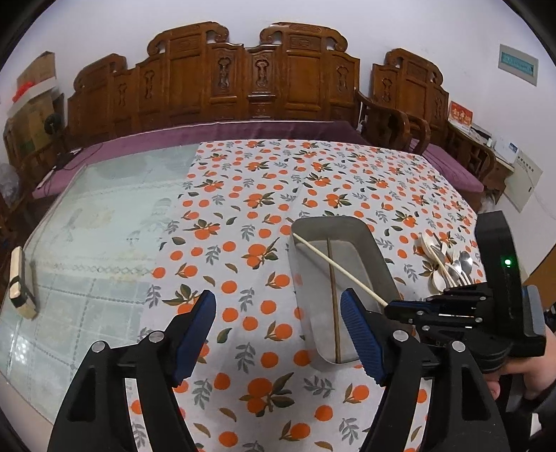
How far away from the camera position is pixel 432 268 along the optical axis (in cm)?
32.6

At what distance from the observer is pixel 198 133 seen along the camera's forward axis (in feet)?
3.276

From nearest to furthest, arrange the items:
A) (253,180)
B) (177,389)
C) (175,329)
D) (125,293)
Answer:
(175,329) < (177,389) < (125,293) < (253,180)

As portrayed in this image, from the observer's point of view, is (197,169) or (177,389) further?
(197,169)

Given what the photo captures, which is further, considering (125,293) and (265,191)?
(265,191)

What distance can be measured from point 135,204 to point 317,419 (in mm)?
522

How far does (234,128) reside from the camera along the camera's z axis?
1038 millimetres

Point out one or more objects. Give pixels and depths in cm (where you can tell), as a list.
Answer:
- cloth (244,215): 39.8 cm
- glass-topped table (95,222)

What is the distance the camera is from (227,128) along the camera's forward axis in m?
1.041

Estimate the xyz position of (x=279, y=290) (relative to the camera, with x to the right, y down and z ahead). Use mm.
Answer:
(2, 89, 292)

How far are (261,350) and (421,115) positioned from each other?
1720 mm

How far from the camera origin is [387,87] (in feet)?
3.602

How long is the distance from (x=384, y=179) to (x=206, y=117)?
107.5 cm

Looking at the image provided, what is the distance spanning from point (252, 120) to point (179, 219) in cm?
95.4

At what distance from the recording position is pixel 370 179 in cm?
52.3

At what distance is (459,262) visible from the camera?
0.312 meters

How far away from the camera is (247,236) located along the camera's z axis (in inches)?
14.19

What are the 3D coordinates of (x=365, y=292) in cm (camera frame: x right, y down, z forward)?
(12.8, 9.6, 28.9)
